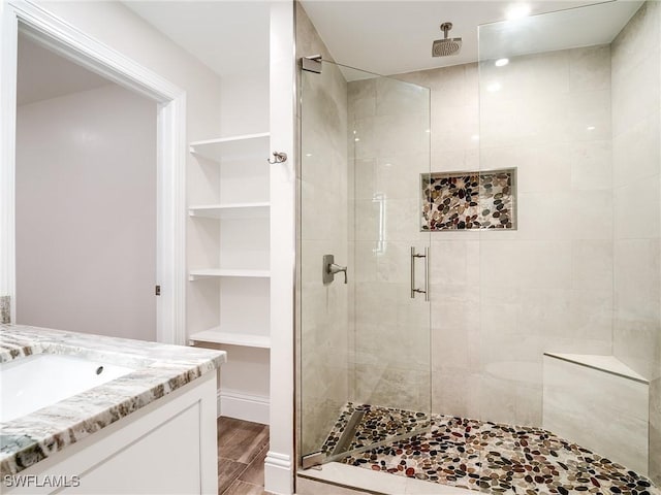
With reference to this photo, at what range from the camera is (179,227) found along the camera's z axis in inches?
82.2

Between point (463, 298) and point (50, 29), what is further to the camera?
point (463, 298)

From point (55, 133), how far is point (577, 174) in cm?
398

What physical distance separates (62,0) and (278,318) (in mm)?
1766

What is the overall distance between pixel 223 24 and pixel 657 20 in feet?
7.16

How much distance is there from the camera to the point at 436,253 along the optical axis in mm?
2307

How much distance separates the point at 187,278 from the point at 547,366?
225 cm

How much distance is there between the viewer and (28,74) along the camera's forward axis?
2.50m

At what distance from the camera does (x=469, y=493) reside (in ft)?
4.83

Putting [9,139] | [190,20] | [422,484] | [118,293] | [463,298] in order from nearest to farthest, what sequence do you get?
[9,139], [422,484], [190,20], [463,298], [118,293]

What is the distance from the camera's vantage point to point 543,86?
1.80 metres

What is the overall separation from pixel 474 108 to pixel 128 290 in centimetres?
300

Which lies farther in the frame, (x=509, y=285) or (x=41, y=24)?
(x=509, y=285)

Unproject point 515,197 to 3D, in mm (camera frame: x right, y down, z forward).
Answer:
(1143, -309, 1988)

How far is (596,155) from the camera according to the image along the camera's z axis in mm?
1691

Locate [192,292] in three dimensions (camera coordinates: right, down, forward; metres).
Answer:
(-0.93, 0.30, 2.18)

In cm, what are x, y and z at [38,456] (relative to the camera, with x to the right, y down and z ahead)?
(-47, 34, 52)

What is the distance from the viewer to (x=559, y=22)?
1705 mm

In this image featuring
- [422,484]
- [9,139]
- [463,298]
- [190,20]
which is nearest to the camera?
[9,139]

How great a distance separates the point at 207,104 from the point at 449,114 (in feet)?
5.69

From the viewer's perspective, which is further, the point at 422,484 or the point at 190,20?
the point at 190,20

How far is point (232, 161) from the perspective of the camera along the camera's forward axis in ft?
7.88

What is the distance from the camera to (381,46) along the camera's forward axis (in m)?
2.05
